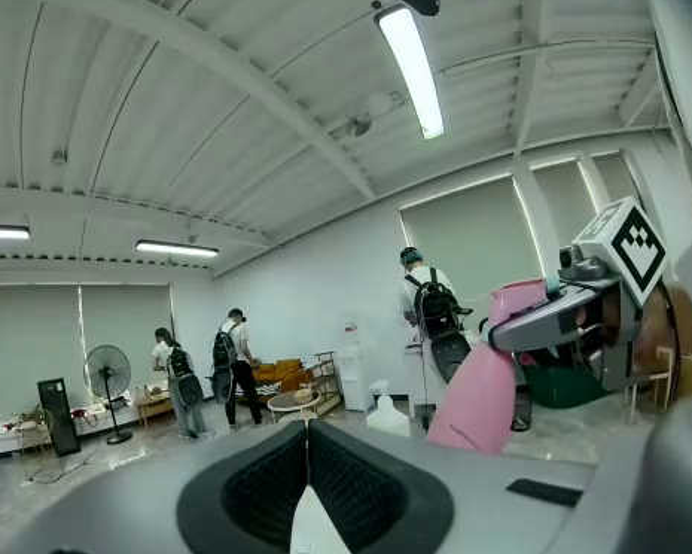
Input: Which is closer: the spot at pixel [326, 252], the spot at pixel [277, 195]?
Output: The spot at pixel [277, 195]
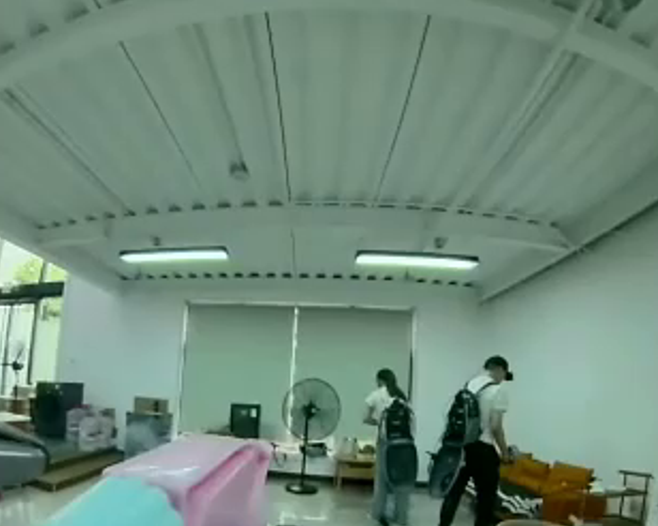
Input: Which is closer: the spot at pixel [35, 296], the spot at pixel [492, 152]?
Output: The spot at pixel [492, 152]
